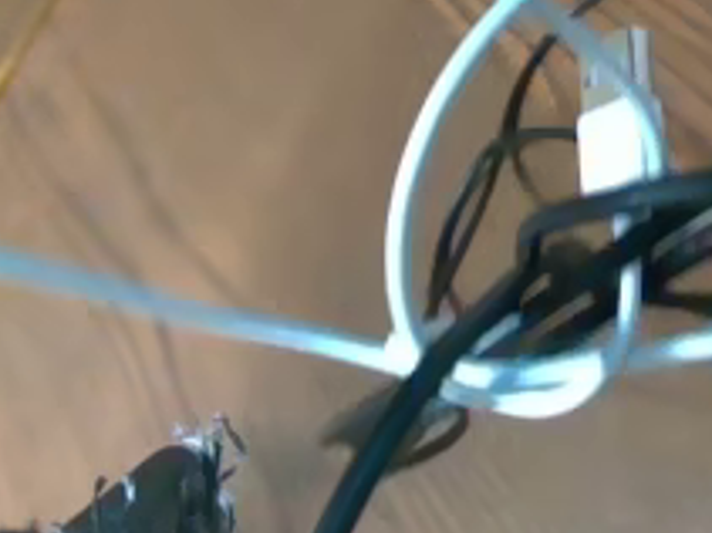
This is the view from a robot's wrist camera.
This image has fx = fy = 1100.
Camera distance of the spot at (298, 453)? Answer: 54 centimetres
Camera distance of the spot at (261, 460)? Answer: 56 centimetres
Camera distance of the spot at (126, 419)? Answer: 66 centimetres
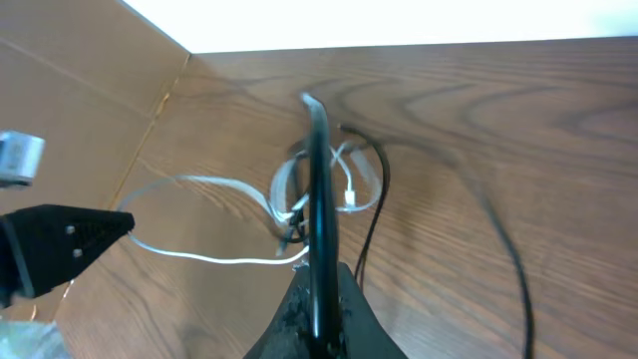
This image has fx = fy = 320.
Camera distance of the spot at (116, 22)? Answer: 79 centimetres
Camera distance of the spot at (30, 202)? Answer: 75 centimetres
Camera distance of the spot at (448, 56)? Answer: 45 centimetres
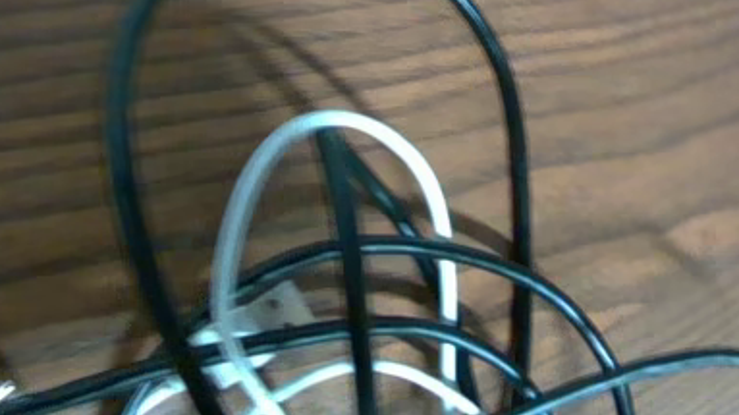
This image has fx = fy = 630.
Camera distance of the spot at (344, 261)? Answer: 15 centimetres
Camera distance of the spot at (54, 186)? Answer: 13 centimetres
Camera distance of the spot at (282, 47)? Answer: 15 centimetres
